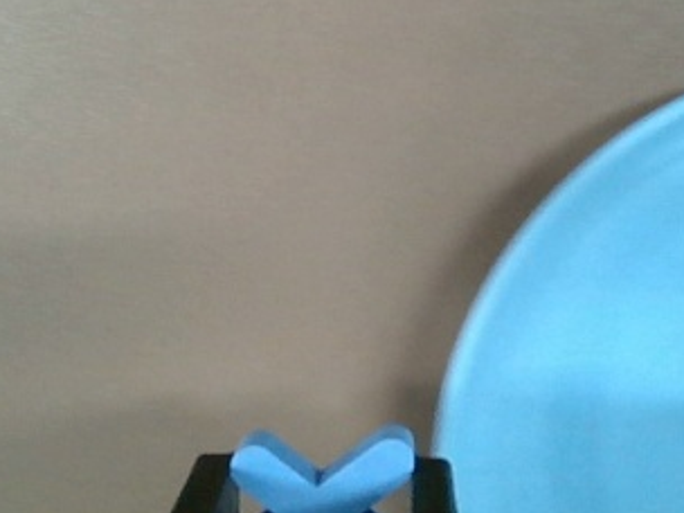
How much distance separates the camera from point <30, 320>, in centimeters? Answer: ~23.0 centimeters
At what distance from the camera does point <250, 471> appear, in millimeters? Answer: ~152 millimeters
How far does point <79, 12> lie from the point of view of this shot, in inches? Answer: ~8.5 inches
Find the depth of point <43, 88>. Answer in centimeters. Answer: ~22.0 centimeters
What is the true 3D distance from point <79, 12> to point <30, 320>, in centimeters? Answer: ~8.0 centimeters
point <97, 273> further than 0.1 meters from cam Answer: Yes
